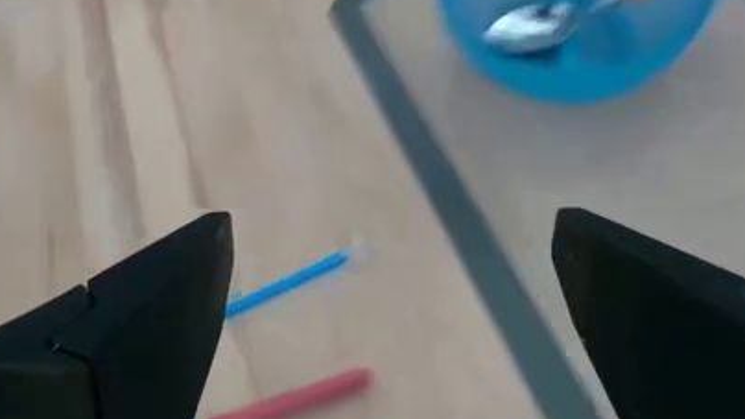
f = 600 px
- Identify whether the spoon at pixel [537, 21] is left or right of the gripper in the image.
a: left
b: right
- b
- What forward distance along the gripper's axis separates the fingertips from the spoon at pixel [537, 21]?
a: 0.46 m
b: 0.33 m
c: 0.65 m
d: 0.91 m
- b
